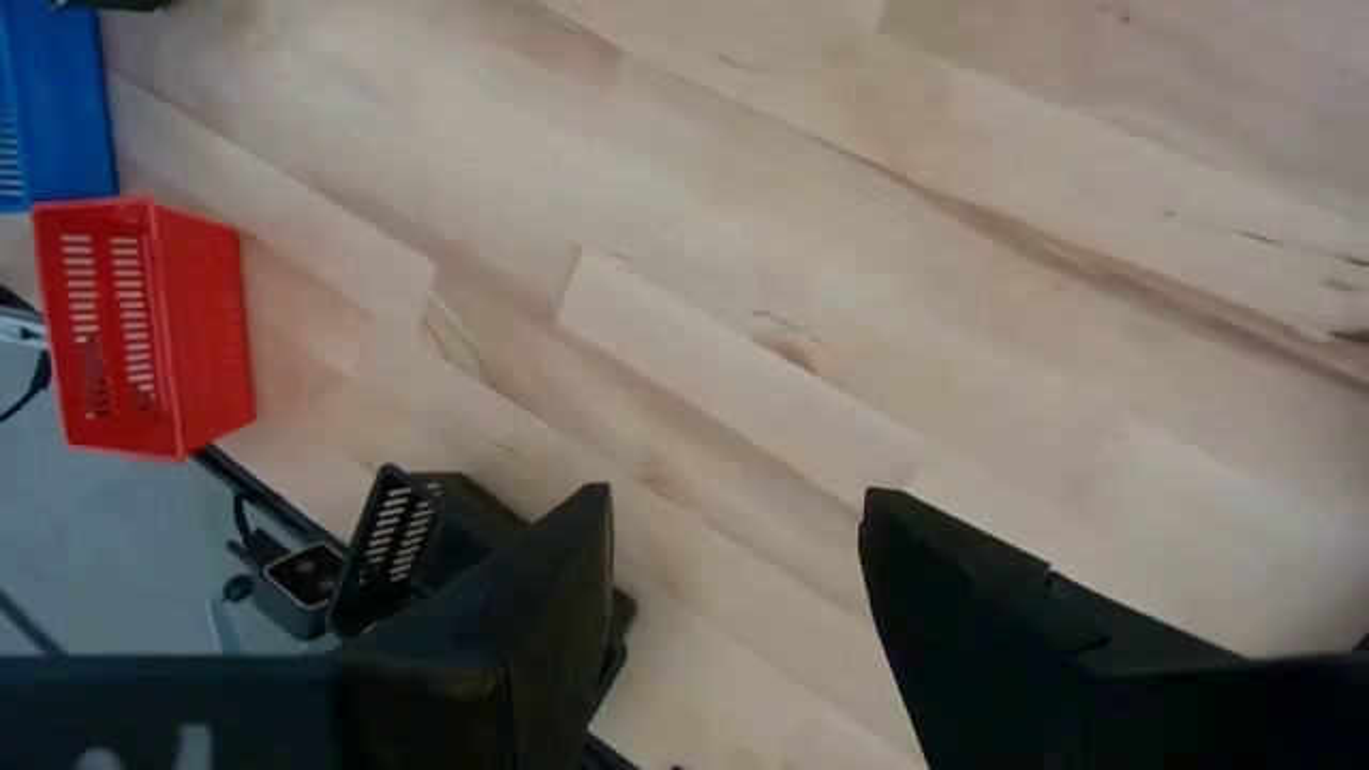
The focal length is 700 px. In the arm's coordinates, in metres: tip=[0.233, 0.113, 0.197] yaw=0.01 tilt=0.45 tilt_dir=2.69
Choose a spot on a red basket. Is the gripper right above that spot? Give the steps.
Red basket: pixel (178, 351)
Going straight down, the gripper lands at: (901, 357)
Error right in the image ≈ -0.390 m
Error up in the image ≈ -0.008 m
Image right, in the arm's axes = (cos(yaw), sin(yaw)) = (cos(0.01), sin(0.01)) = (1.000, 0.010)
Image up, in the arm's axes = (-sin(yaw), cos(yaw)) = (-0.010, 1.000)
Move = error right × image right + error up × image up = -0.390 × (1.000, 0.010) + (-0.008) × (-0.010, 1.000) = (-0.390, -0.012) m
Target = tip + move = (0.233, 0.113) + (-0.390, -0.012) = (-0.157, 0.101) m
Length of the move = √((-0.390)² + (-0.012)²) = 0.390 m
Lined up (within 0.02 m)? 0.390 ≥ 0.02, so no
